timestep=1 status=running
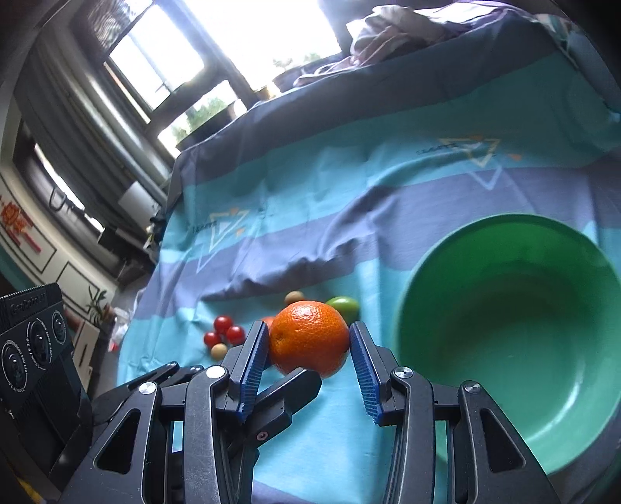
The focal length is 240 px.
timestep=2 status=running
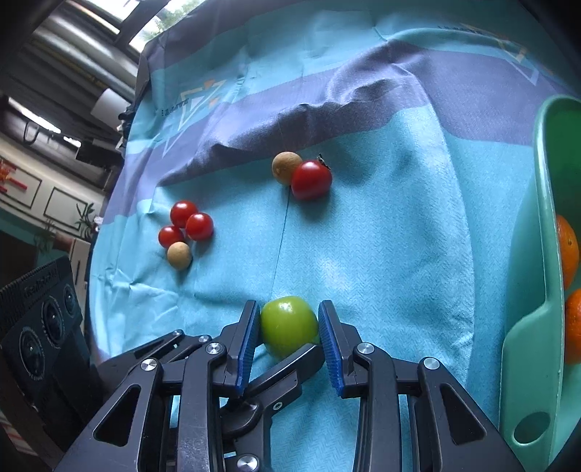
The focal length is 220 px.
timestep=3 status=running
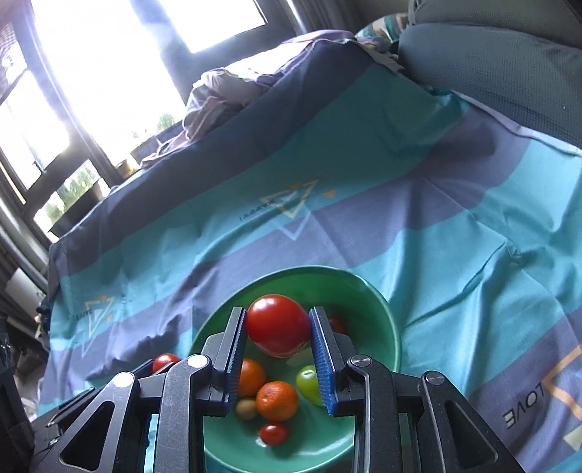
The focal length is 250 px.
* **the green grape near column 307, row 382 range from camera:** 20.2 centimetres.
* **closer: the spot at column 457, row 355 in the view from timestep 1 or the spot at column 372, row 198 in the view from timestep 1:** The spot at column 457, row 355 in the view from timestep 1.
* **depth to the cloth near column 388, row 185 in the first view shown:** 35.6 centimetres.
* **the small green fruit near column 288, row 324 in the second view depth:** 10.8 centimetres.
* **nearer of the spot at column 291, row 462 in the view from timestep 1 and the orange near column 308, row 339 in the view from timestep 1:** The orange near column 308, row 339 in the view from timestep 1.
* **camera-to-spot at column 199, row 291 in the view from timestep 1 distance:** 44.4 centimetres.
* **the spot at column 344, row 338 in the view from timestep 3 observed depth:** 9.2 centimetres.
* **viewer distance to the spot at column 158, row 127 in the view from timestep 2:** 40.2 centimetres.
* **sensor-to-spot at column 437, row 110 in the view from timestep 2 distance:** 12.3 centimetres.
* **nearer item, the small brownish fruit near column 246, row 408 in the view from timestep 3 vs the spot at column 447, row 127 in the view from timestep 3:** The small brownish fruit near column 246, row 408 in the view from timestep 3.
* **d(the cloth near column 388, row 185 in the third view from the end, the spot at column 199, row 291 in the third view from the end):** 40.1 centimetres.
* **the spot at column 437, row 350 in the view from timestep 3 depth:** 20.4 centimetres.
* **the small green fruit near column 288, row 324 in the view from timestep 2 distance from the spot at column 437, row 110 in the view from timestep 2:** 18.9 centimetres.
